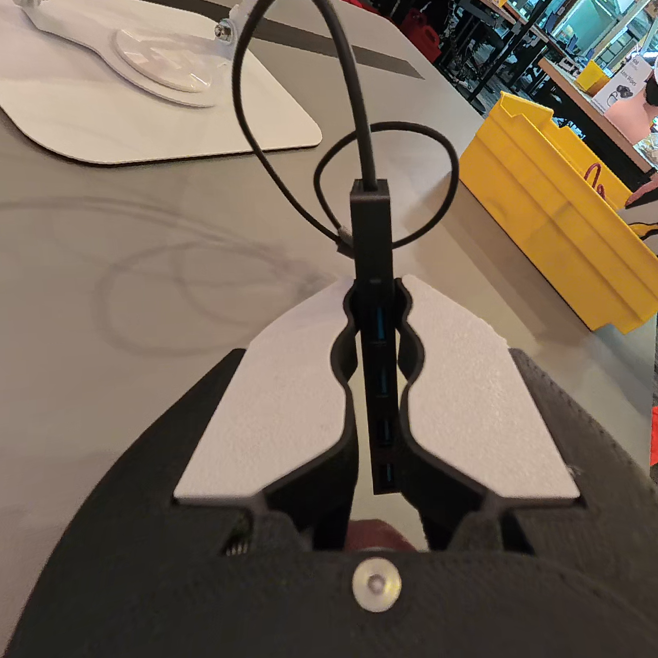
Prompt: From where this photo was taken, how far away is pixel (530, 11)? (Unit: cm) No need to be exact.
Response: I'd estimate 406 centimeters.

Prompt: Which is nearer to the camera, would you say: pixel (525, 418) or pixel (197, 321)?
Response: It's pixel (525, 418).

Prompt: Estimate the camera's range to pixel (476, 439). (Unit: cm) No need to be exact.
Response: Pixel (476, 439) sits about 7 centimeters away.

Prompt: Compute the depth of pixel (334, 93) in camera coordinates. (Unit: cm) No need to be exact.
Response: Pixel (334, 93) sits about 43 centimeters away.

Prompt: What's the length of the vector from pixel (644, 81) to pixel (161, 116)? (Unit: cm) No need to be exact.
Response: 200 centimeters or so.

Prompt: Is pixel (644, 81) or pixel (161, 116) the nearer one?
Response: Pixel (161, 116).

